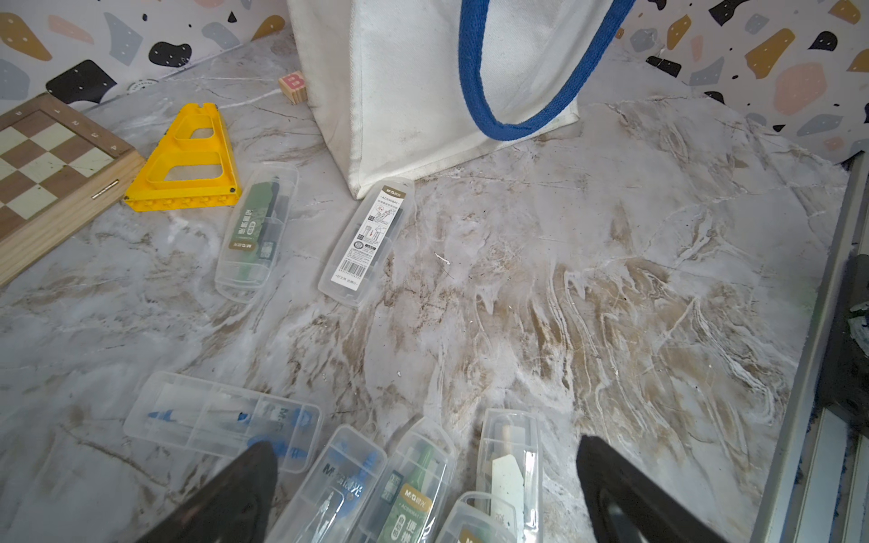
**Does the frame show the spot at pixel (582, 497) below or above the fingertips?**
below

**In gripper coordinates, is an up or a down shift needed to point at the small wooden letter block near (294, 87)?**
up

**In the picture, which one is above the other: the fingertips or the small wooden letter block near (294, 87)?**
the small wooden letter block near (294, 87)

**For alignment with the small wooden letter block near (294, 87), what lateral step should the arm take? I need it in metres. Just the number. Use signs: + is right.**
-0.160

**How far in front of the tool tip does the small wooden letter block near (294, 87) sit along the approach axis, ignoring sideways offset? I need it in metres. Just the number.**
0.359

